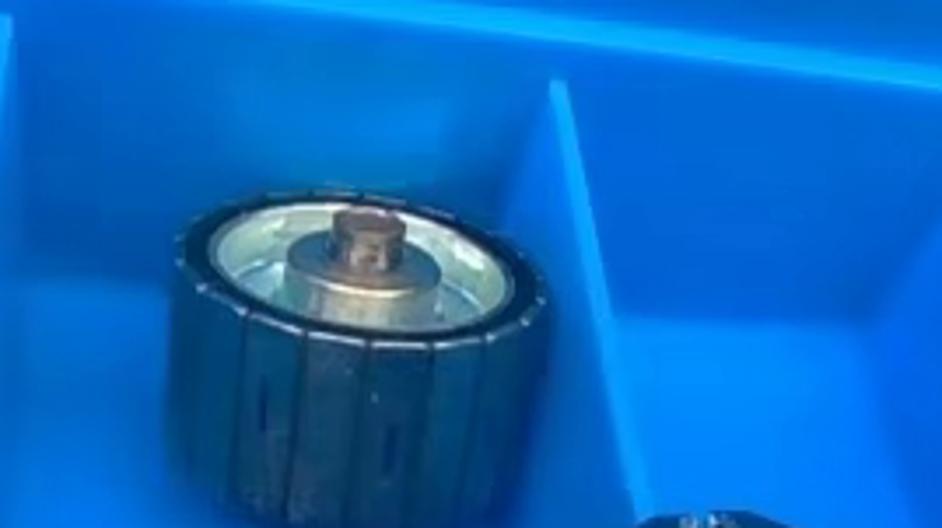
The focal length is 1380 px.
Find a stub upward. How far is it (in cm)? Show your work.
Pixel: (358, 368)
Edges: (173, 367), (537, 367)
Apparent span = 537 - 173 = 364 px
Real span ~ 3.2 cm
Depth = focal length * real span / apparent span = 1380 * 3.2 / 364 = 12.1 cm
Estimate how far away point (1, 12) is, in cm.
11.5
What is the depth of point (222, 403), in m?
0.12
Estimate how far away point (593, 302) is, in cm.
11.8
